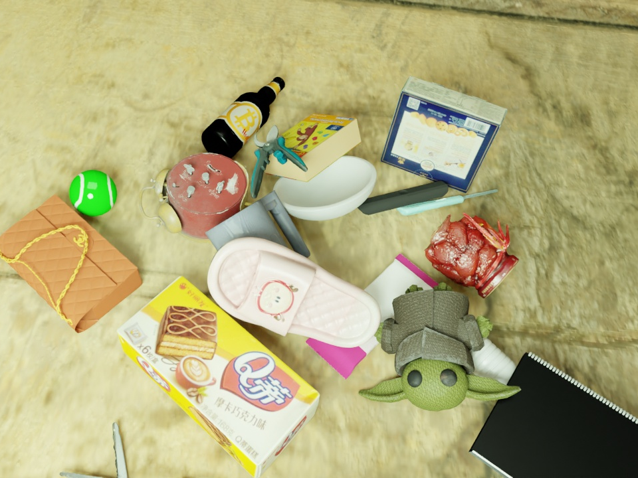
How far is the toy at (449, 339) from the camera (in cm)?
73.0
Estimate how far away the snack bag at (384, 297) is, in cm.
80.2
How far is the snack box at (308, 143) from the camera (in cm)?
91.5
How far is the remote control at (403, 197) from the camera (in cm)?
90.7
